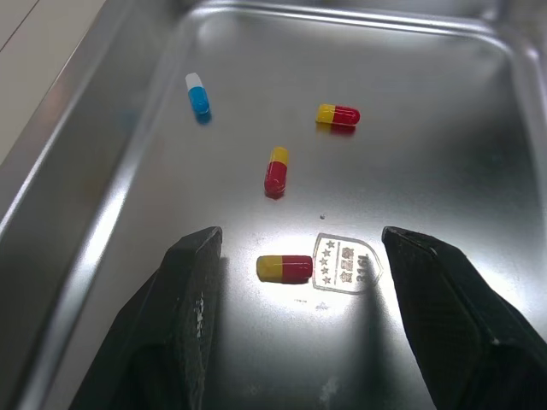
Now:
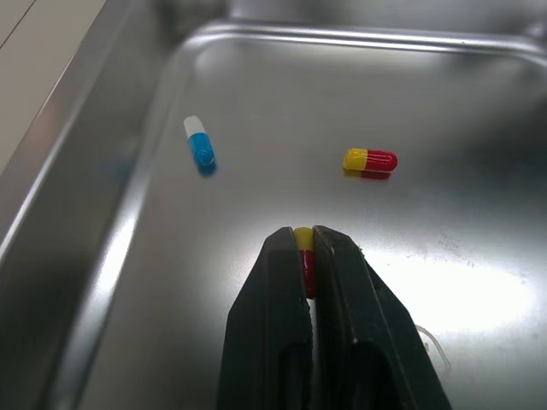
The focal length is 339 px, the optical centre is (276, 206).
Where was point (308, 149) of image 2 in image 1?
[288, 106]
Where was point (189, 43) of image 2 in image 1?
[194, 14]
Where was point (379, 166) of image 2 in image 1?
[344, 120]
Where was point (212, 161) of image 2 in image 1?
[207, 111]
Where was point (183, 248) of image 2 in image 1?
[179, 176]
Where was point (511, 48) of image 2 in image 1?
[472, 30]
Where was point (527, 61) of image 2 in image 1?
[485, 42]
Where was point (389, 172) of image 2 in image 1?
[353, 126]
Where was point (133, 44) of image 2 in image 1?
[146, 11]
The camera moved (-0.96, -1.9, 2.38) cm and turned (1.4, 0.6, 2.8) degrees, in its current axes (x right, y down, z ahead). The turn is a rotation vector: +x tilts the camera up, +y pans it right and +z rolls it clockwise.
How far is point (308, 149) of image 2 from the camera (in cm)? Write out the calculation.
Same point in image 1: (288, 106)
Lens distortion: small
With the camera's turn undone = (288, 106) rotated by (-1.4, -0.6, -2.8) degrees = (280, 115)
Disparity in y = 115 - 149 = -34 px
Pixels from centre = 115 - 206 = -91 px
Depth = (focal length · move down - pixels from centre · move ahead) / disparity = (339 · (-1.9) - (-91) · 2.38) / (-34) = (-644.1 - (-216.58)) / (-34) = -427.52 / (-34) = 12.6 cm
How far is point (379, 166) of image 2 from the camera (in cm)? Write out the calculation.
Same point in image 1: (344, 120)
Lens distortion: small
With the camera's turn undone = (344, 120) rotated by (-1.4, -0.6, -2.8) degrees = (336, 126)
Disparity in x = 336 - 379 = -43 px
Pixels from centre = 336 - 276 = 60 px
Depth = (focal length · move right - pixels from centre · move ahead) / disparity = (339 · (-0.96) - 60 · 2.38) / (-43) = (-325.44 - 142.8) / (-43) = -468.24 / (-43) = 10.9 cm
